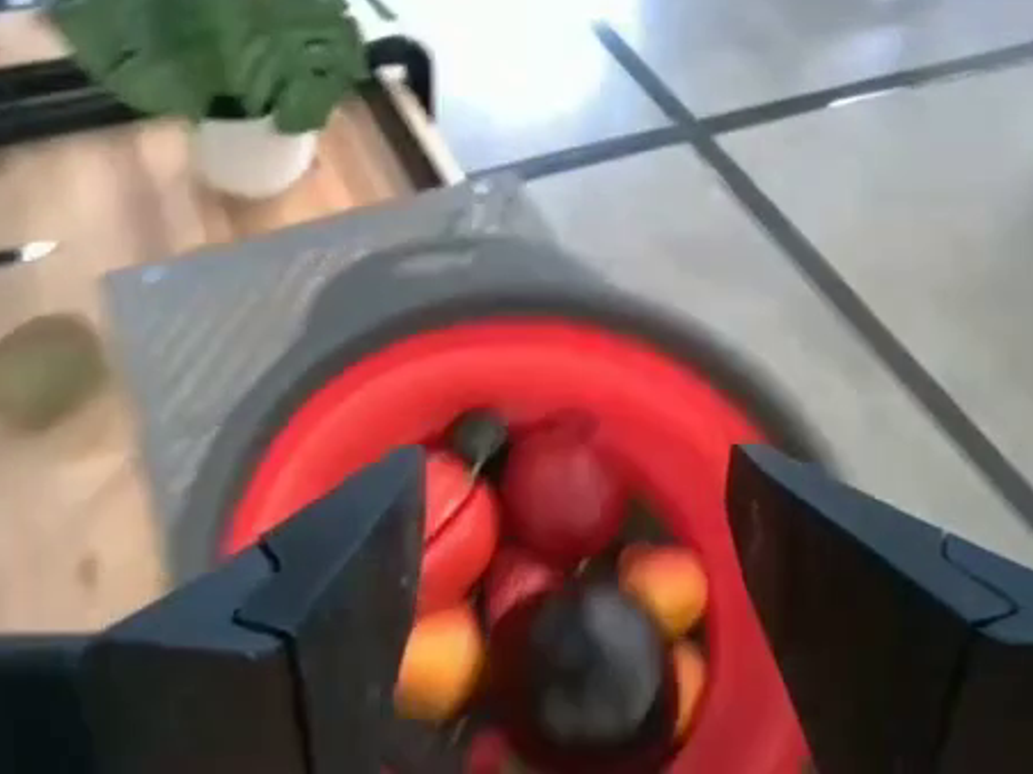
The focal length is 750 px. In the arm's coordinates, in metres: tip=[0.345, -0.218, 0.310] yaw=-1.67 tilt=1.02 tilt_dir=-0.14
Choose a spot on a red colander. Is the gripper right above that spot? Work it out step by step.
Red colander: pixel (479, 374)
Going straight down, the gripper lands at: (525, 698)
Gap right in the image ≈ -0.017 m
Gap up in the image ≈ 0.111 m
Image right, in the arm's axes = (cos(yaw), sin(yaw)) = (cos(-1.67), sin(-1.67)) = (-0.099, -0.995)
Image up, in the arm's axes = (-sin(yaw), cos(yaw)) = (0.995, -0.099)
Move = gap right × image right + gap up × image up = -0.017 × (-0.099, -0.995) + 0.111 × (0.995, -0.099) = (0.112, 0.006) m
New position = tip + move = (0.345, -0.218) + (0.112, 0.006) = (0.457, -0.212) m
Length of the move = √(0.112² + 0.006²) = 0.112 m
Lined up (within 0.02 m)? 0.112 ≥ 0.02, so no
